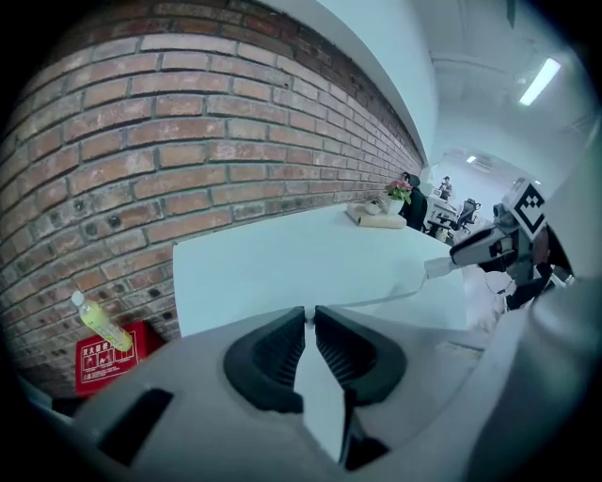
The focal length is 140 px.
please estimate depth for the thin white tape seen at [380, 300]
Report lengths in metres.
0.228 m.
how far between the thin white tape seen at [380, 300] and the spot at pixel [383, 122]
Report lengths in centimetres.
106.4 cm.
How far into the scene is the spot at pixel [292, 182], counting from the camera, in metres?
0.481 m.
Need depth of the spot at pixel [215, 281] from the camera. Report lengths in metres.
0.225 m.
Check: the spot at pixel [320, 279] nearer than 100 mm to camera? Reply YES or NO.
NO.
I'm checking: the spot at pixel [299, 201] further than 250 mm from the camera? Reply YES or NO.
YES.
